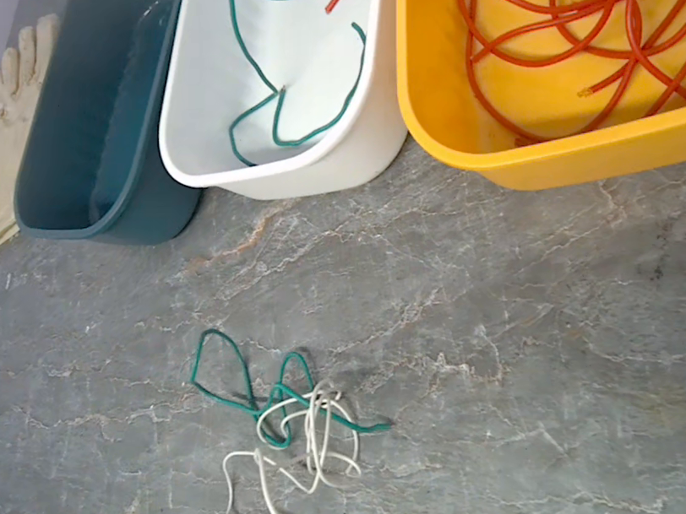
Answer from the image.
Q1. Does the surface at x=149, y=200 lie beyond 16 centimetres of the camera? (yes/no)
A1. yes

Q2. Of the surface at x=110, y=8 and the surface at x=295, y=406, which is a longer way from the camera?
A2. the surface at x=110, y=8

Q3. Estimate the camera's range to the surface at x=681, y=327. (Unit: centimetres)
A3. approximately 23.1 centimetres

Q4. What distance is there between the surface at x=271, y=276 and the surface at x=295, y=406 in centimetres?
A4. approximately 8.1 centimetres

